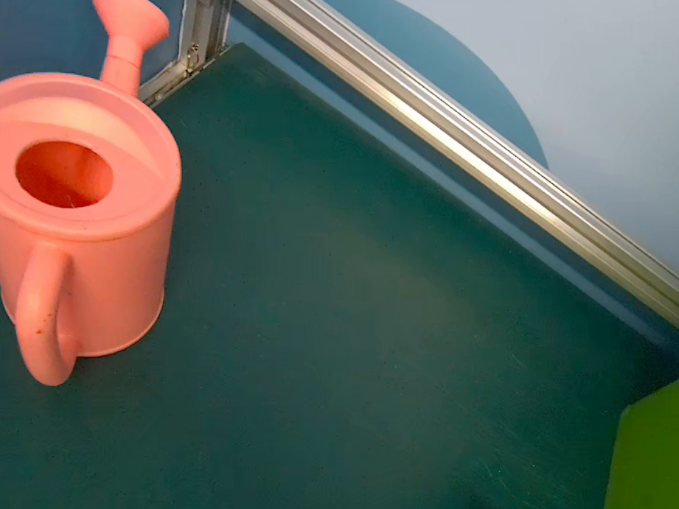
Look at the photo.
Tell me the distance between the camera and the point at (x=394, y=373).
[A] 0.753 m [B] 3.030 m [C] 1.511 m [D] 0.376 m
[D] 0.376 m
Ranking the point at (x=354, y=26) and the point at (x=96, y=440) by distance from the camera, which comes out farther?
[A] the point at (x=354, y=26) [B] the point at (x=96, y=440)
[A] the point at (x=354, y=26)
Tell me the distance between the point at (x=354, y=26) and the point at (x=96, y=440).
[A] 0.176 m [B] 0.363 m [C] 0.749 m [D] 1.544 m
[B] 0.363 m
